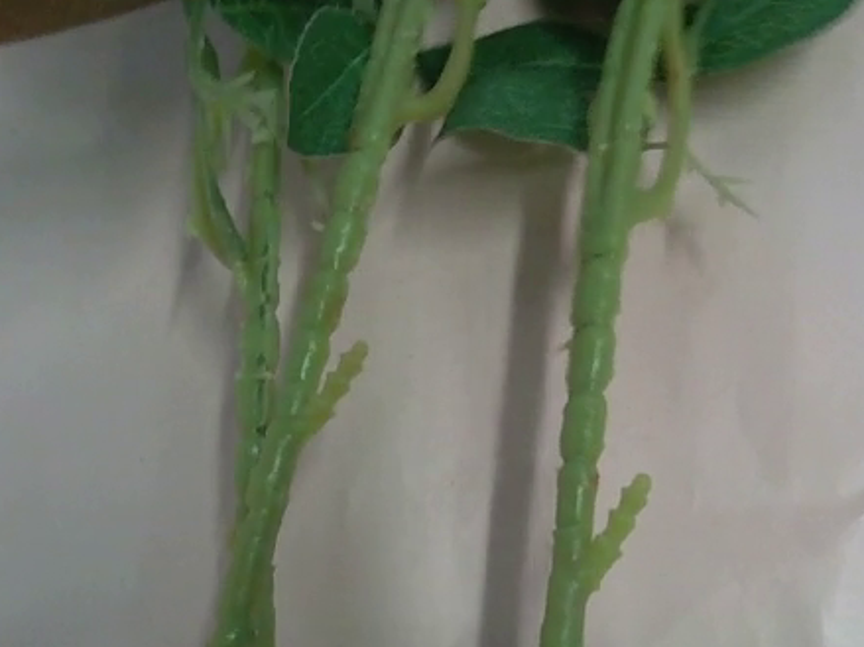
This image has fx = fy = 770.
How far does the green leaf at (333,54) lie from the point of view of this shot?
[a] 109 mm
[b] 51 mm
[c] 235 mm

a

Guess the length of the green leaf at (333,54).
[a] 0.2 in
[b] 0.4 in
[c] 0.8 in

c

